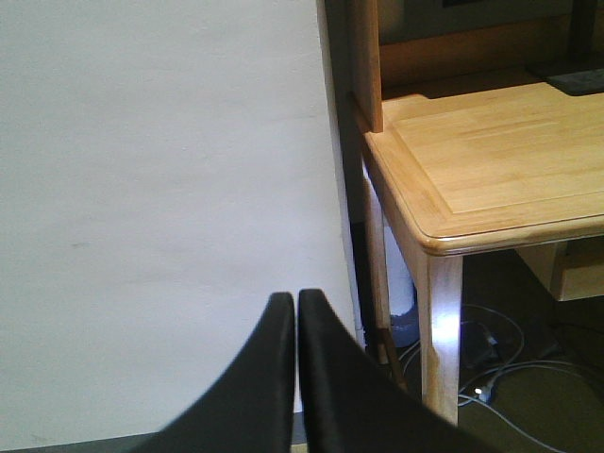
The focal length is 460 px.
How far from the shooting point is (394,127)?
734 millimetres

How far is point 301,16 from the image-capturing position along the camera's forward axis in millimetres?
635

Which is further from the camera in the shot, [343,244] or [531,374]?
[531,374]

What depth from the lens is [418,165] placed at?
2.002 ft

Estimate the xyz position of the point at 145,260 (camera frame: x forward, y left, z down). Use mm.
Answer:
(820, 256, 94)

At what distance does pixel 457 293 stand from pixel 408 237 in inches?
3.22

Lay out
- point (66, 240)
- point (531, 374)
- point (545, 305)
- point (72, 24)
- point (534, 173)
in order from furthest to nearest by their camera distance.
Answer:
point (545, 305), point (531, 374), point (66, 240), point (72, 24), point (534, 173)

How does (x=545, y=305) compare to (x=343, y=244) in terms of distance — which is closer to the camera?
(x=343, y=244)

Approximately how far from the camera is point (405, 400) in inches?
2.79

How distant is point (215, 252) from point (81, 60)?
14.33 inches

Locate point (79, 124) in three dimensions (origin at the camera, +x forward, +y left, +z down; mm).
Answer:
(694, 313, -121)

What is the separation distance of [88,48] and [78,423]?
2.628 feet

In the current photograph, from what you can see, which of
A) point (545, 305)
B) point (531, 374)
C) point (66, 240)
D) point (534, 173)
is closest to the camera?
point (534, 173)

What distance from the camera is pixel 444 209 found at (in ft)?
1.680

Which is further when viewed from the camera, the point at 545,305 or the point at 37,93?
the point at 545,305

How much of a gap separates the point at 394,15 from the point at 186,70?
16.77 inches

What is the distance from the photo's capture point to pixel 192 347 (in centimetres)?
92.8

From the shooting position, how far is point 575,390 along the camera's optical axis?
45.73 inches

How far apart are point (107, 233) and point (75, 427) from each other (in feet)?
1.693

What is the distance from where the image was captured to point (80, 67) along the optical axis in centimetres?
65.4

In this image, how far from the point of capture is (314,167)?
29.43 inches

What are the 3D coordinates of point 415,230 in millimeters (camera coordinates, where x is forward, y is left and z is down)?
(495, -130, 26)

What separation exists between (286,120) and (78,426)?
82.1 centimetres
